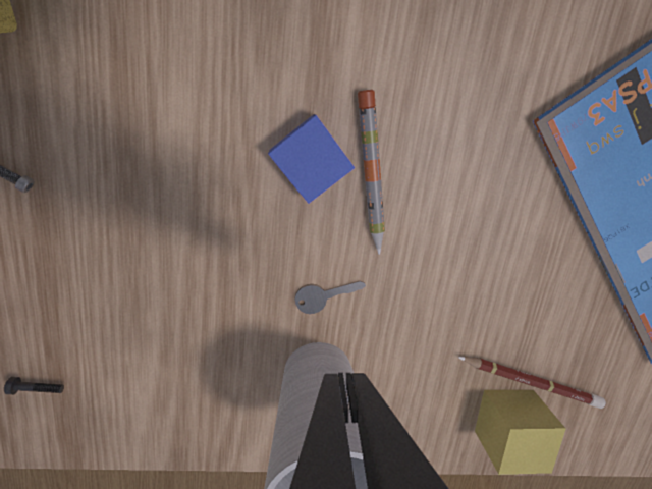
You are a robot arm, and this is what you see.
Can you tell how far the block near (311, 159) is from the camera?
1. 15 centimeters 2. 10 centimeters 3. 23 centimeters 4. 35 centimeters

3

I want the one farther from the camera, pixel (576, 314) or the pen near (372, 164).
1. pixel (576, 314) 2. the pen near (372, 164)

1

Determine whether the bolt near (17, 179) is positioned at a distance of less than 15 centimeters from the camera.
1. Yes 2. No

2

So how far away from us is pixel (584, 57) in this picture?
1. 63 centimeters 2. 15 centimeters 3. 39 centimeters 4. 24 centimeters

4

